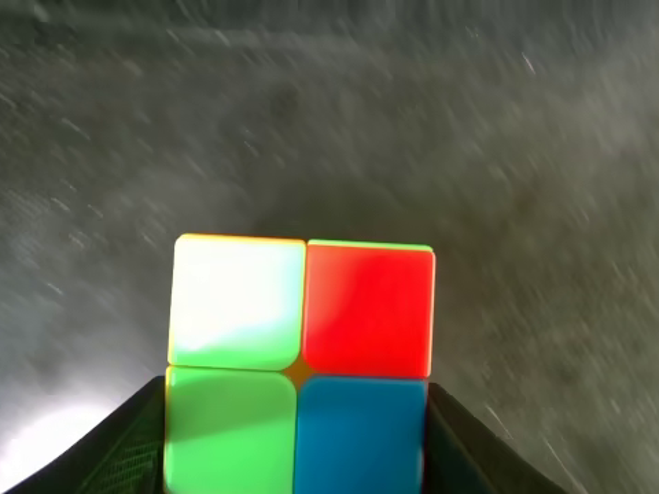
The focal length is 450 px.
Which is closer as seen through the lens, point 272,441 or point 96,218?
point 272,441

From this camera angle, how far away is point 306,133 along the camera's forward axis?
0.170 m

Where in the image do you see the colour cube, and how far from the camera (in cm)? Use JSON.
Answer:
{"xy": [301, 365], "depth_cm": 8.3}

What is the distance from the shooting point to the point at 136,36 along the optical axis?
16.3 centimetres

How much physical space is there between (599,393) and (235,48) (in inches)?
7.49

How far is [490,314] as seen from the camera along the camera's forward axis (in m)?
0.174

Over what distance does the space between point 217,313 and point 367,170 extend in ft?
0.343

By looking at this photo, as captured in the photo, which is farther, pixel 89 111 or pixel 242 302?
pixel 89 111

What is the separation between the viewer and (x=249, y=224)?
161mm

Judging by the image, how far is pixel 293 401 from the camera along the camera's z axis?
8.2cm

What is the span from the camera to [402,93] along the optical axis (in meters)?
0.180

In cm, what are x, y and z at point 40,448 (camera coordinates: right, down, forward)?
(-9.4, 6.5, 13.8)

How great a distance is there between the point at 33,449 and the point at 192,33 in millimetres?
156

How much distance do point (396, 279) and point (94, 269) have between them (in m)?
0.113

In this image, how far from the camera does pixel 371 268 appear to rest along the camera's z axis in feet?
0.281

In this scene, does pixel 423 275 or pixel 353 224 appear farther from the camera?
pixel 353 224

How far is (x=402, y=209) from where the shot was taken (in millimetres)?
173

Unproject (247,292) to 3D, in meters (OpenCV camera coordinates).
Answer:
(-0.016, 0.009, 0.084)
